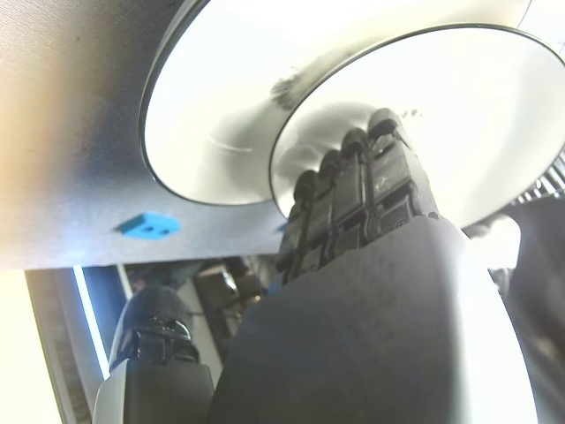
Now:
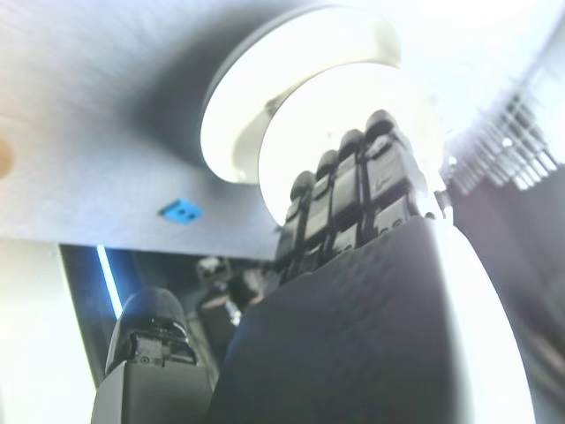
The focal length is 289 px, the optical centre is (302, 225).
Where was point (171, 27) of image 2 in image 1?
out of view
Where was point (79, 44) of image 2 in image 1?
out of view
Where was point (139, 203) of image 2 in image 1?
[81, 223]
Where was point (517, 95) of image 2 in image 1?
out of view
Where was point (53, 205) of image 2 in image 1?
out of view
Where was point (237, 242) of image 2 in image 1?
[230, 244]
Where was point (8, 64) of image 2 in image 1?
out of view
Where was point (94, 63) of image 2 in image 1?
out of view
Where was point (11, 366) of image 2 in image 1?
out of view
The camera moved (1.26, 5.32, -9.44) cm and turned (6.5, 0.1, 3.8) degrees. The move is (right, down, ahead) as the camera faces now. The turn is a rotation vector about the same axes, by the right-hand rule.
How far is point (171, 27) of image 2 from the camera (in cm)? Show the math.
Match in image 1: out of view, so can't triangulate
Depth by eye: about 16.3 cm
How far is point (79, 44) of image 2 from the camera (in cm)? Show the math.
Match in image 1: out of view, so can't triangulate
Depth by eye: about 14.8 cm
